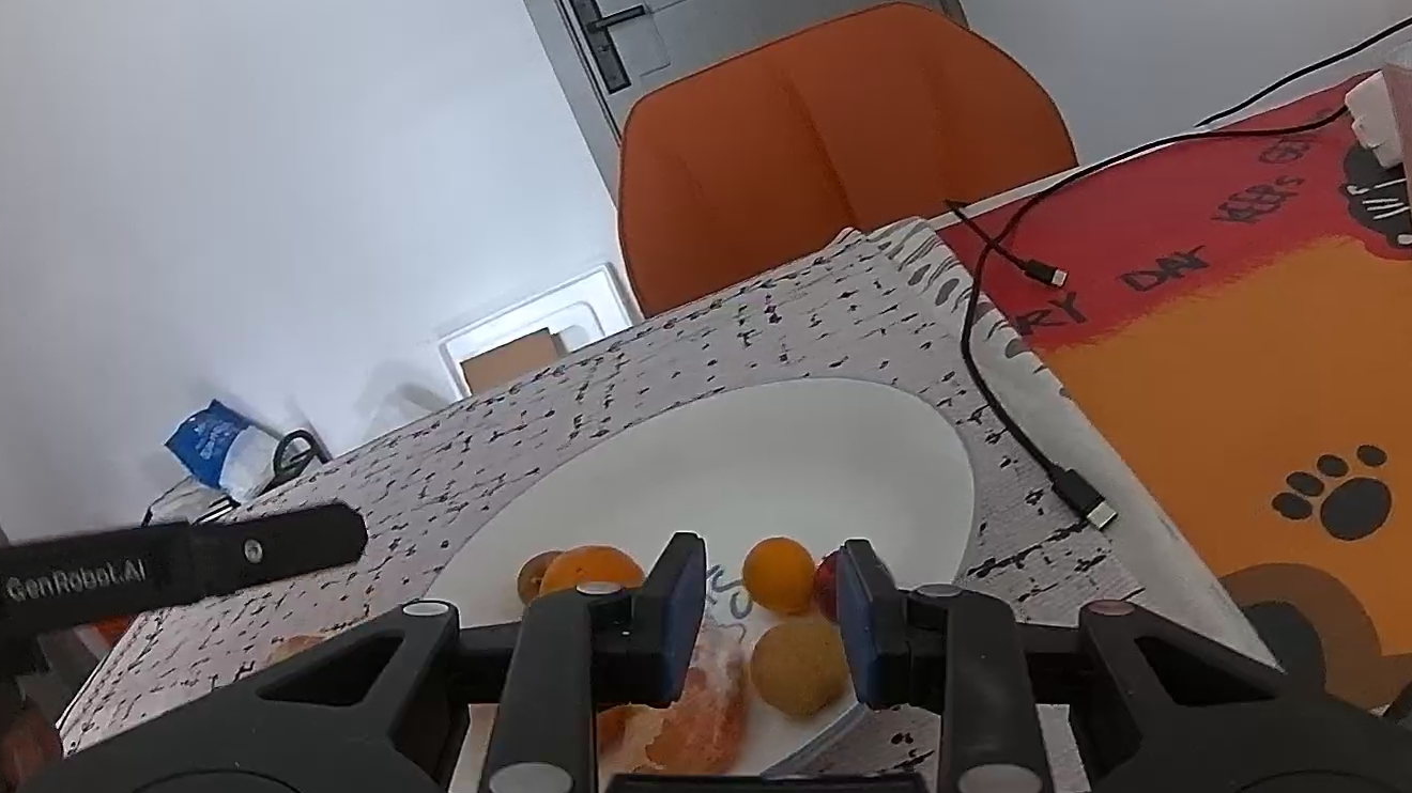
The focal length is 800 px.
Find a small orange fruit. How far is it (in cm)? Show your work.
Pixel: (777, 566)
Opposite edges: (742, 576), (814, 576)
Size in pixels = 814 − 742 = 72 px
True size ≈ 2.3 cm
Depth = focal length × true size ÷ size in pixels = 800 × 2.3 ÷ 72 = 25.6 cm
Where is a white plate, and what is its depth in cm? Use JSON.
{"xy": [818, 461], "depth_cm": 29.3}
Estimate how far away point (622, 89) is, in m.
1.64
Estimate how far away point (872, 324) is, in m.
0.43
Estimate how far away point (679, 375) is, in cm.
46.6
